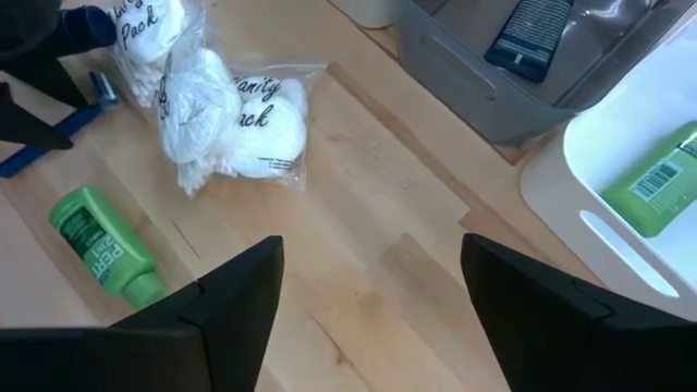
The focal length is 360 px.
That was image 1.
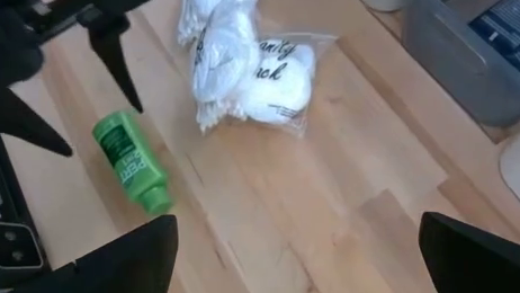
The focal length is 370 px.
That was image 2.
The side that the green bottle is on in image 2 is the left.
